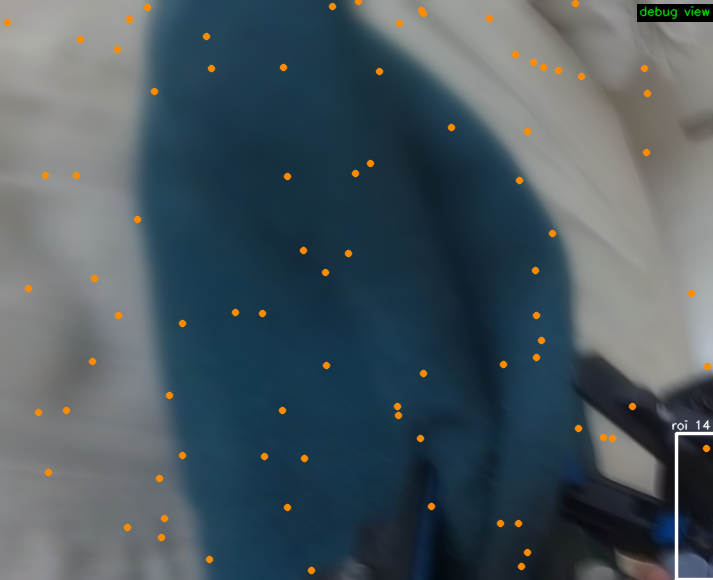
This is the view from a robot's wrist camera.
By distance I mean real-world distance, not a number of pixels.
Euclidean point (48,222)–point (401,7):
42 centimetres
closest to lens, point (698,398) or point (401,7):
point (698,398)
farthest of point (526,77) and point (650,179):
point (650,179)
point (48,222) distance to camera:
17 centimetres
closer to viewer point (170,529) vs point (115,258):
point (170,529)
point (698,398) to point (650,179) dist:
197 centimetres
